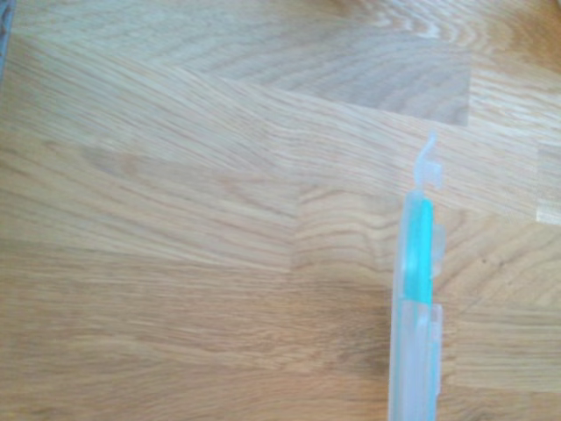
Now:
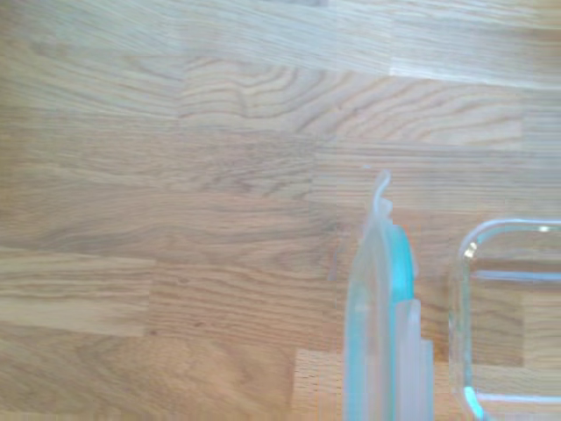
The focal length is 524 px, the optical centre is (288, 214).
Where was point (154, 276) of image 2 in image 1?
out of view
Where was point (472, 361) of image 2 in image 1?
out of view
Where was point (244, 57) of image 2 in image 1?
[372, 188]
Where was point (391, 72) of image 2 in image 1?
[538, 217]
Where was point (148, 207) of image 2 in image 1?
[255, 400]
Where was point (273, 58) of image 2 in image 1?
[407, 191]
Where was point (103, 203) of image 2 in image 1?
[195, 396]
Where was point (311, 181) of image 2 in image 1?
[454, 359]
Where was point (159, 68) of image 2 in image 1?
[266, 199]
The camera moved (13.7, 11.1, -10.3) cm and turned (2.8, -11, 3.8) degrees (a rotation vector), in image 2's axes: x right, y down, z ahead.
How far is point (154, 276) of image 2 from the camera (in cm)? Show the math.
Match in image 1: out of view, so can't triangulate
Depth by eye ≈ 35.2 cm
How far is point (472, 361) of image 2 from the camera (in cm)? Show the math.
Match in image 1: out of view, so can't triangulate
Depth by eye ≈ 34.9 cm
